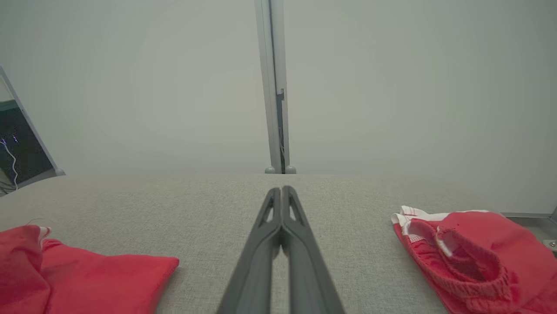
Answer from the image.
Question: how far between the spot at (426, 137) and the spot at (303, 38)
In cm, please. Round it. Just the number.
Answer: 48

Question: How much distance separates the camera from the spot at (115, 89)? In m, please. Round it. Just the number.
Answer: 0.72

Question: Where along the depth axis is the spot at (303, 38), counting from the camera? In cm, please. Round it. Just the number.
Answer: 59

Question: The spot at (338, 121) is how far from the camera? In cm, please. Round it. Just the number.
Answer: 68

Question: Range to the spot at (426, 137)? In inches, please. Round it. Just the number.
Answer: 26

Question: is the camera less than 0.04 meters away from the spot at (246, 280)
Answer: nope

